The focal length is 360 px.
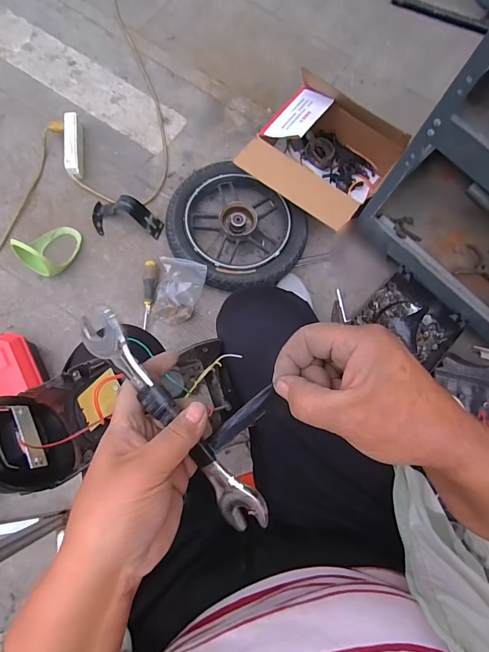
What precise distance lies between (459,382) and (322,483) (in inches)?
27.17

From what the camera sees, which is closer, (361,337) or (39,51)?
(361,337)

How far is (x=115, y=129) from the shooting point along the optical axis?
1.050 metres

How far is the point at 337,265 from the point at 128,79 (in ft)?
2.774

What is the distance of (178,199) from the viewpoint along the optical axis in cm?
92.9

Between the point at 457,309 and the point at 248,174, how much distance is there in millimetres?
601

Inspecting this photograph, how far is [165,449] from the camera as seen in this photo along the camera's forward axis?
231 mm

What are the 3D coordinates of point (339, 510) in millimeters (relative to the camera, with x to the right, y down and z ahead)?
(102, 199, 388)

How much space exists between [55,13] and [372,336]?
59.93 inches

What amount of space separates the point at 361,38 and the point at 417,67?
24.1 cm

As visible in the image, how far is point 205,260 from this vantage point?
2.923 ft

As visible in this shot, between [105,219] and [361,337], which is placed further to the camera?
[105,219]

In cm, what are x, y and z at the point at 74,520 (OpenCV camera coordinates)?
(-10.3, 11.7, 21.7)

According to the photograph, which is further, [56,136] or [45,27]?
[45,27]

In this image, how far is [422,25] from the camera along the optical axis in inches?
46.36

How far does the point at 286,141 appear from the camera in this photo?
41.19 inches

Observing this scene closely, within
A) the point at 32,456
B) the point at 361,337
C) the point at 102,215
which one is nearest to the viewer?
the point at 361,337

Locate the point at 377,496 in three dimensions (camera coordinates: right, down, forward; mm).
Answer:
(142, 182, 383)

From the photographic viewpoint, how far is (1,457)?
0.342 m

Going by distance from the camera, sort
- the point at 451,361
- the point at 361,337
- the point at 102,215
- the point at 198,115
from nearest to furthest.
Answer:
the point at 361,337, the point at 451,361, the point at 102,215, the point at 198,115

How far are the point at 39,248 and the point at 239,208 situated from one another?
1.731 ft

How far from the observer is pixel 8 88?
1.068 m

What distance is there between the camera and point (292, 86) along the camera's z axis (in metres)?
1.121
